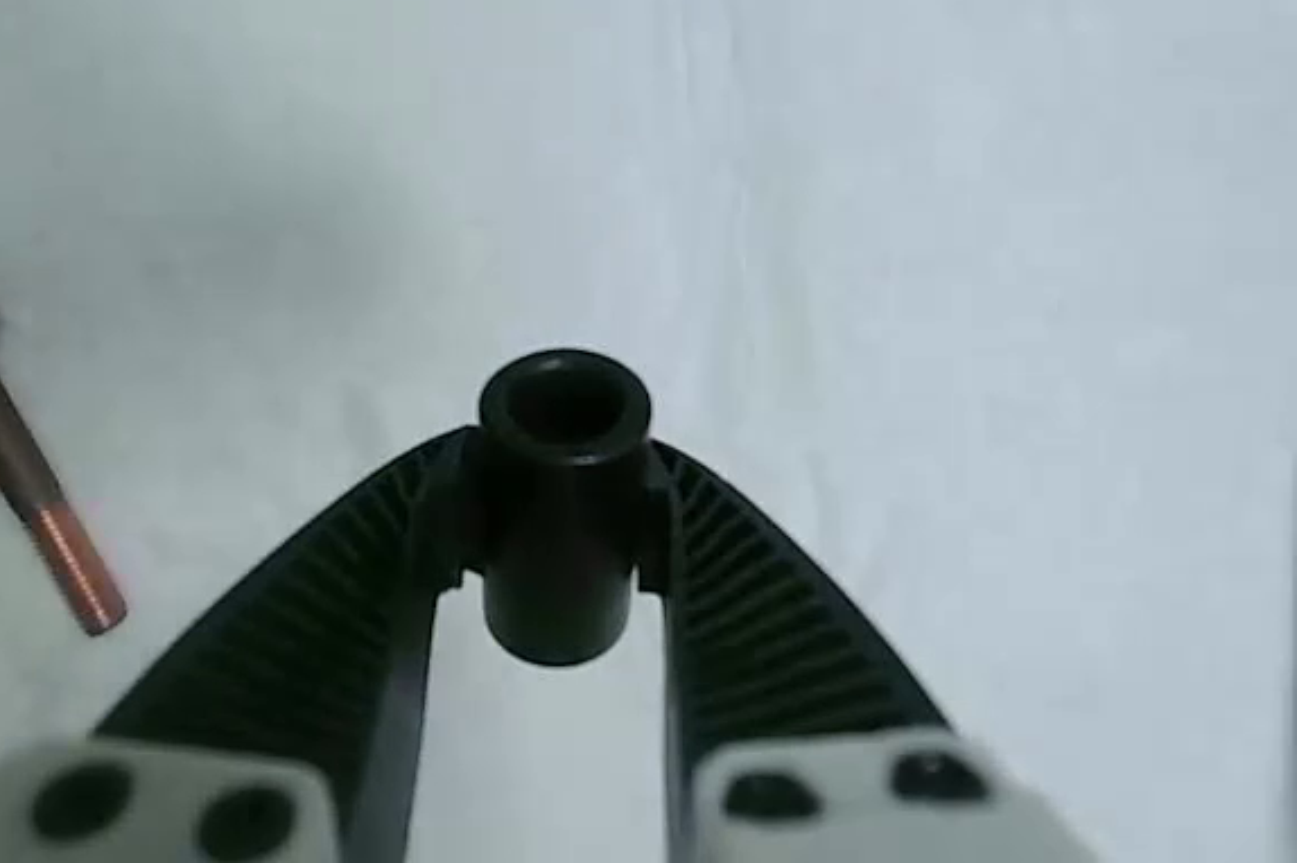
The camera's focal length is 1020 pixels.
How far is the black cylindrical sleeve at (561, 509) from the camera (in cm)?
12.5
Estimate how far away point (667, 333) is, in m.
0.206
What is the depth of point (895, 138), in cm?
20.1
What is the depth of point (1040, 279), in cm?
20.2
